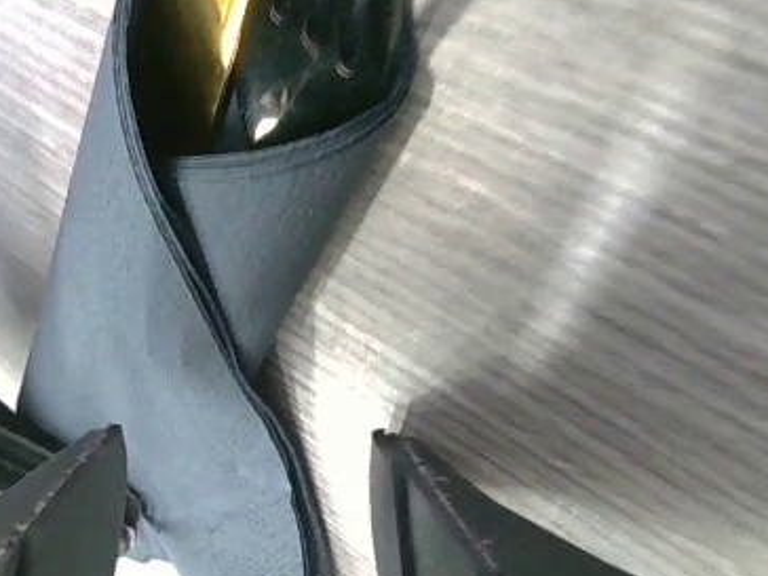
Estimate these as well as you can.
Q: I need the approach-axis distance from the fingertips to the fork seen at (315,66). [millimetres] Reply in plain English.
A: Roughly 21 mm.
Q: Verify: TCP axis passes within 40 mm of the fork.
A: No.
